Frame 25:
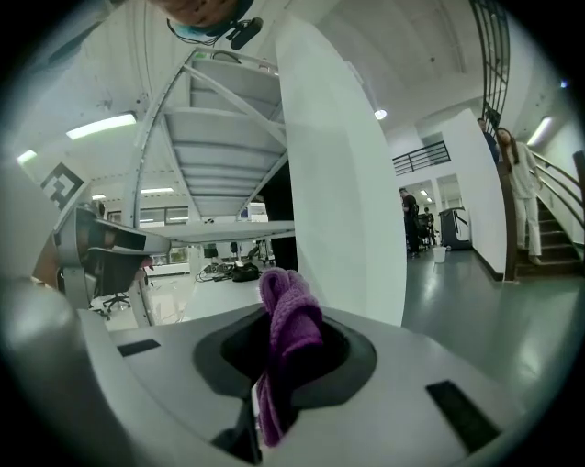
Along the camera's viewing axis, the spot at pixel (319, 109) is 26.6cm out.
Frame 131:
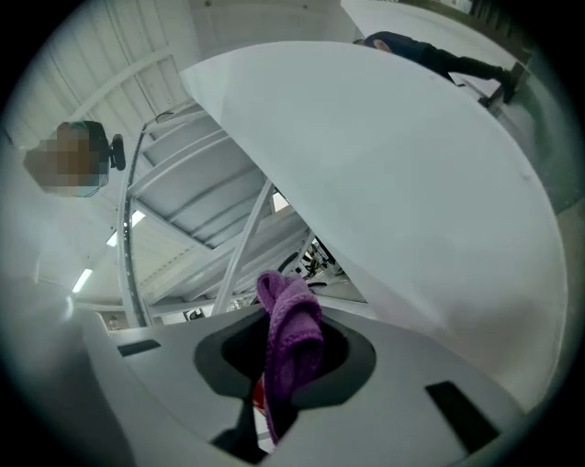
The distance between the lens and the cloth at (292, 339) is 6.7cm.
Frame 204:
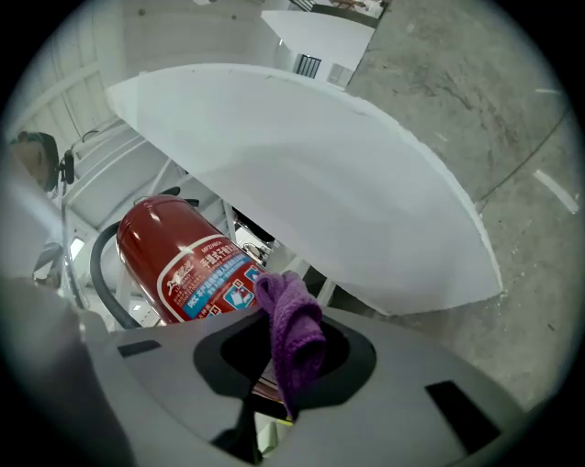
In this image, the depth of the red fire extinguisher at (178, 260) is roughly 10.0cm.
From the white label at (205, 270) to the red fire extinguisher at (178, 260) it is 2.8cm.
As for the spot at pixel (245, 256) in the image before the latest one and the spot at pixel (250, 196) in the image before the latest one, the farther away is the spot at pixel (250, 196) in the image before the latest one.
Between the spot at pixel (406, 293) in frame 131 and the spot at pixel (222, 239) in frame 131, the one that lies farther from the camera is the spot at pixel (222, 239) in frame 131.
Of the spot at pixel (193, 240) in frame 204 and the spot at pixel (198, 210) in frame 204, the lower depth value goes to the spot at pixel (193, 240) in frame 204.
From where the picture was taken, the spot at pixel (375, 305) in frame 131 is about 16.3cm away.
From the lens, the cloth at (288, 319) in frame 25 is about 7.3cm away.
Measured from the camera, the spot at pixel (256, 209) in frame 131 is 27.4cm away.
